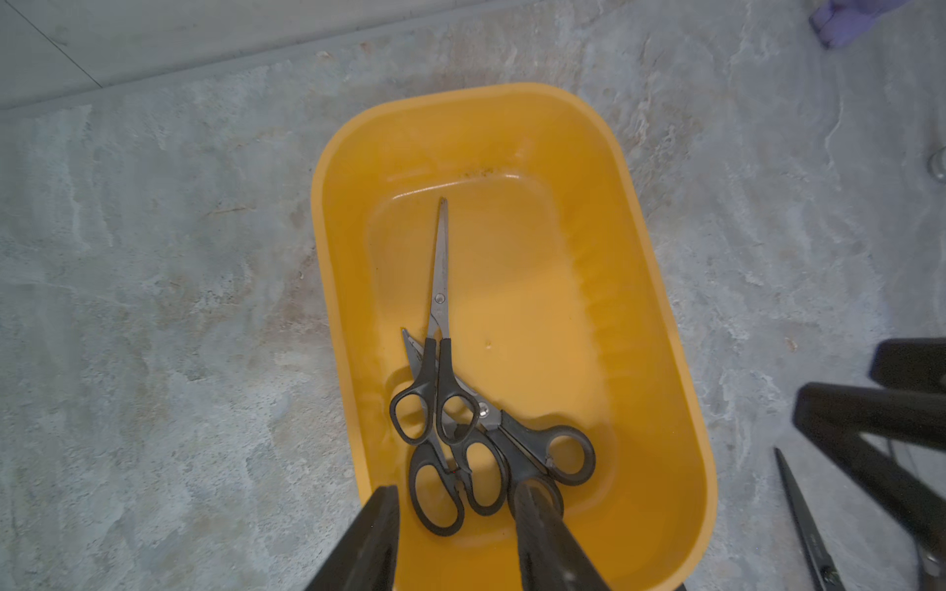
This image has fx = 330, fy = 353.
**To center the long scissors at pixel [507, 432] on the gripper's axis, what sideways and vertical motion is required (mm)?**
28 mm to the right, then 67 mm down.

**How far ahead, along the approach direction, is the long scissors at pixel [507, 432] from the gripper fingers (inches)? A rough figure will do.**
3 in.

